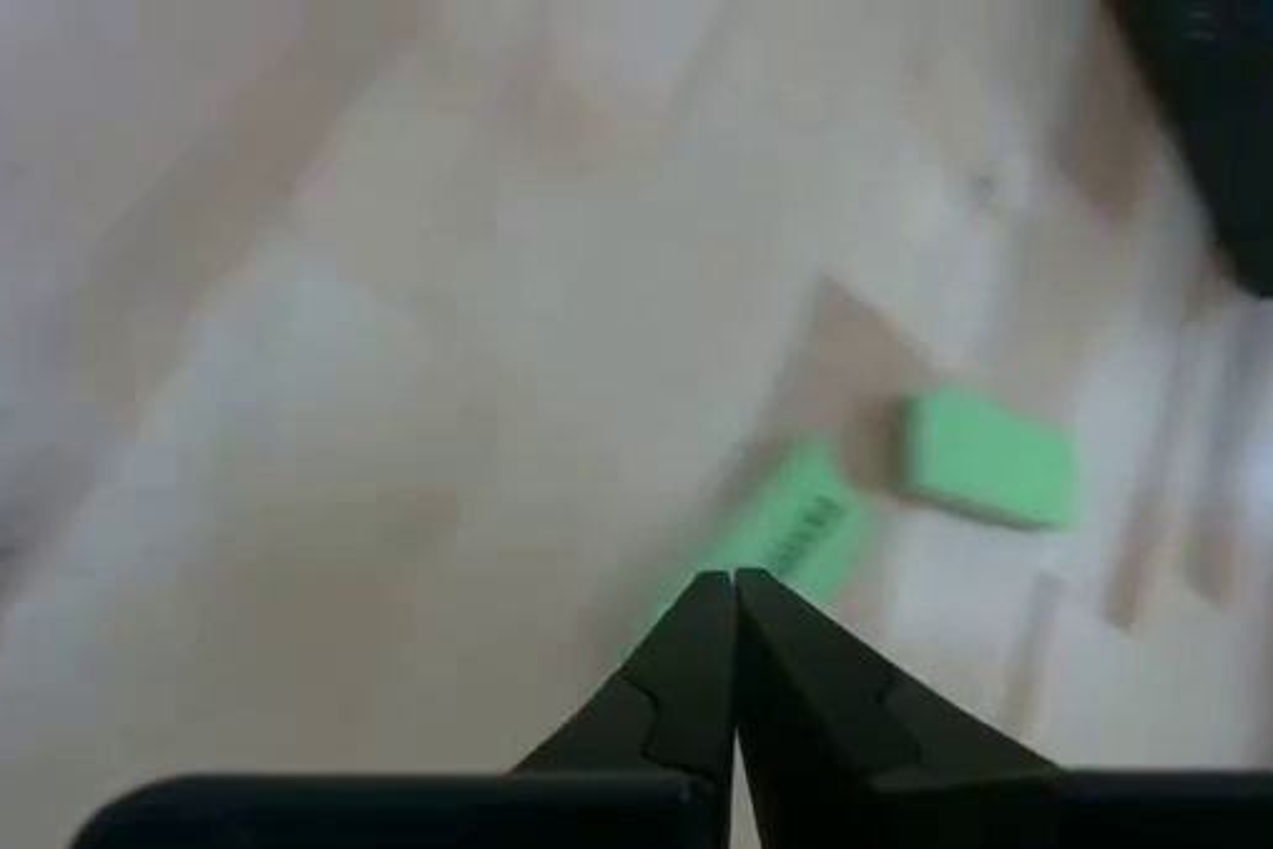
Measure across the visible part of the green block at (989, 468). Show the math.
Actual span ≈ 2.4 cm
Endpoints: (974, 513), (1008, 413)
Span in the image = √((1008 - 974)² + (513 - 413)²) = 106 px
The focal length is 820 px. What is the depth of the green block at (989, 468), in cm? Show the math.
Depth = focal length × actual span / span in the image = 820 × 2.4 / 106 = 18.6 cm
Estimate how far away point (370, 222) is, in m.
0.124
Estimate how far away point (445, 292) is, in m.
0.129
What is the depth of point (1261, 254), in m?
0.253
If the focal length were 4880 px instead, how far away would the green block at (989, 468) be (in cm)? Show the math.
Depth = focal length × actual span / span in the image = 4880 × 2.4 / 106 = 110.5 cm
